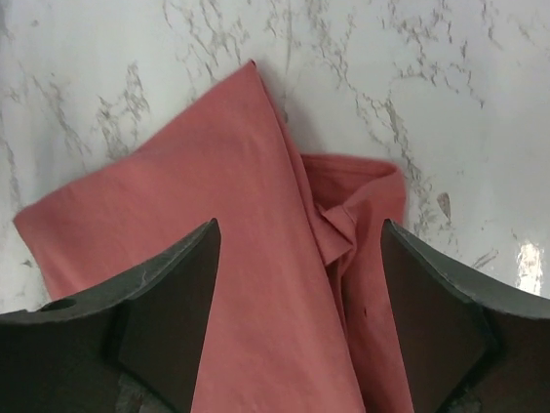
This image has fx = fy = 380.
Question: What's the distance from my viewpoint to the fabric at (300, 339) in cm?
Answer: 23.7 centimeters

